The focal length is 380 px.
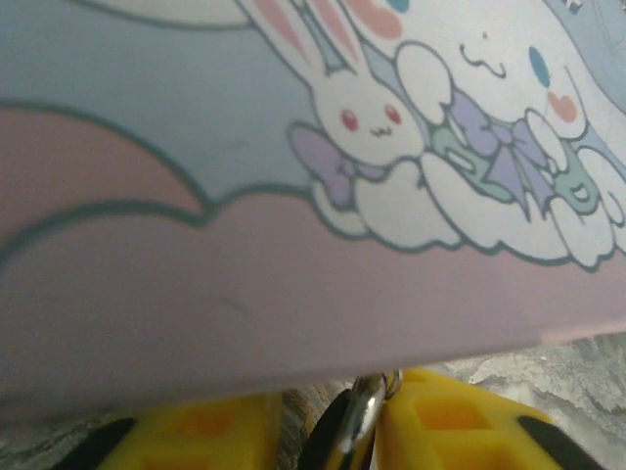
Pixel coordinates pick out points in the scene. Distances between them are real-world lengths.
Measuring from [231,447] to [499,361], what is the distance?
0.13 m

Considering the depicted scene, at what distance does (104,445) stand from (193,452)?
0.01 meters

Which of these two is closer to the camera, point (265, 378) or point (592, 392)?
point (265, 378)

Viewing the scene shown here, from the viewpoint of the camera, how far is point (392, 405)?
68mm

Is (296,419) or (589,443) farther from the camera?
(589,443)

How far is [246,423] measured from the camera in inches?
2.54

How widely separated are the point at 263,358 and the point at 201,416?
0.03m

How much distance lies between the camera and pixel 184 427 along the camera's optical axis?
2.49 inches

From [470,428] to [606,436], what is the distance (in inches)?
6.68

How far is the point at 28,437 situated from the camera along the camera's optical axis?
0.07 meters

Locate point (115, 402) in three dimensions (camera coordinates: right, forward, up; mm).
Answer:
(-24, 47, -21)

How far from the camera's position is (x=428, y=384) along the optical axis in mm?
74

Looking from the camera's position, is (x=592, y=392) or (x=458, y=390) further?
(x=592, y=392)

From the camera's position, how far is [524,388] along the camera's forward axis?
0.16m

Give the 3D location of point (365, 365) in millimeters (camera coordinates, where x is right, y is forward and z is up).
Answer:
(9, 66, -22)

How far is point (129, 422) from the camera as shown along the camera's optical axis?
0.06m

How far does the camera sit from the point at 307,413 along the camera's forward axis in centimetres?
10.3

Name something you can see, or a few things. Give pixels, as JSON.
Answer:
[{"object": "tin", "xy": [293, 196]}]
